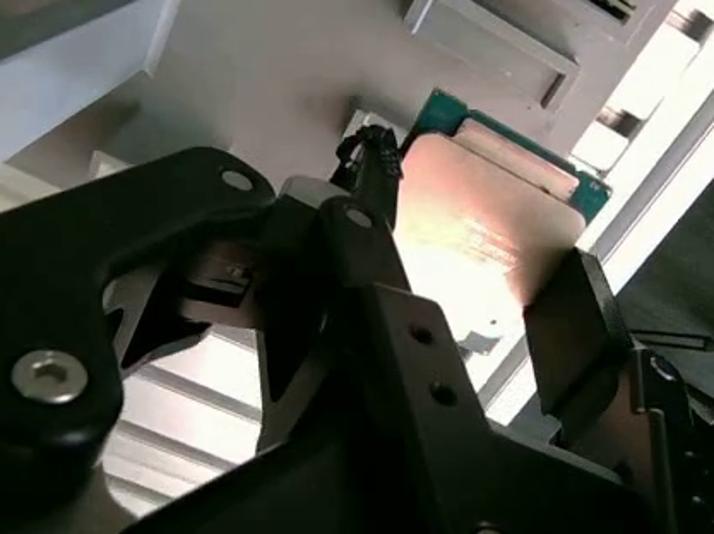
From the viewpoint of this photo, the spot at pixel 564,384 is 5.2 inches away.
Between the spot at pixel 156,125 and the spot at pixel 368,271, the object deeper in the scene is the spot at pixel 156,125.
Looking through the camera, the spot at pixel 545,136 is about 9.3 inches away.
